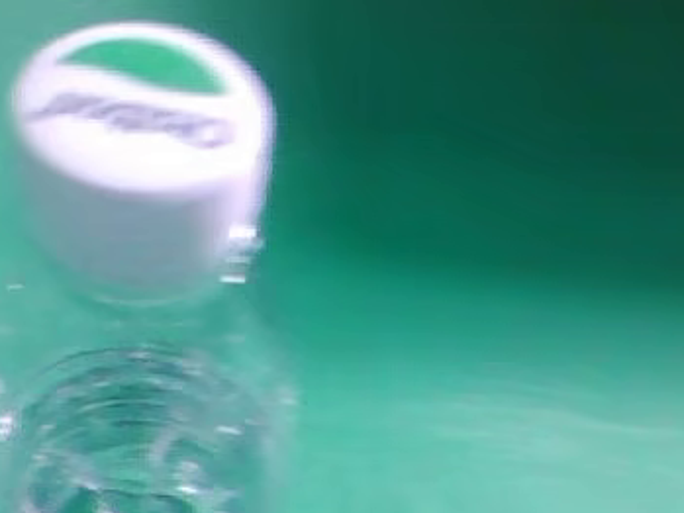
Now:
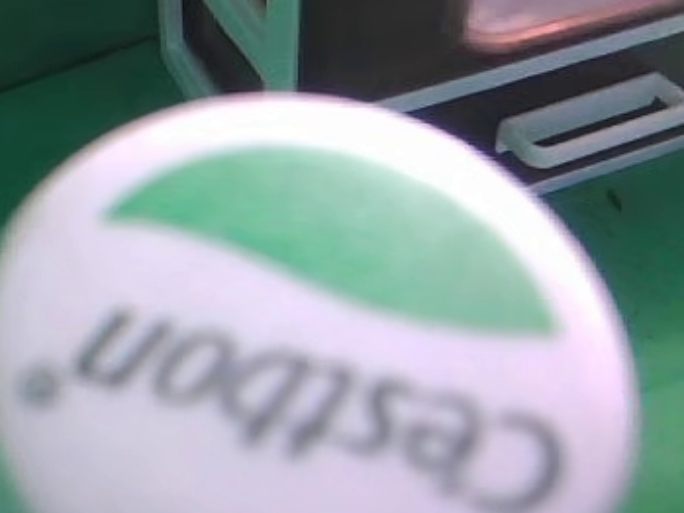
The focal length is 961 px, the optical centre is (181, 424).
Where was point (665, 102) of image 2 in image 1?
out of view
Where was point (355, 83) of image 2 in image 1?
out of view
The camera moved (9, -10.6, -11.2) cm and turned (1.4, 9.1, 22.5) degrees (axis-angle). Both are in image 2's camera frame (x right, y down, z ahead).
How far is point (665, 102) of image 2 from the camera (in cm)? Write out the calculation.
In image 1: out of view, so can't triangulate
Depth by eye ≈ 54.1 cm
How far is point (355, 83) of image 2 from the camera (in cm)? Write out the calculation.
In image 1: out of view, so can't triangulate
Depth by eye ≈ 47.6 cm
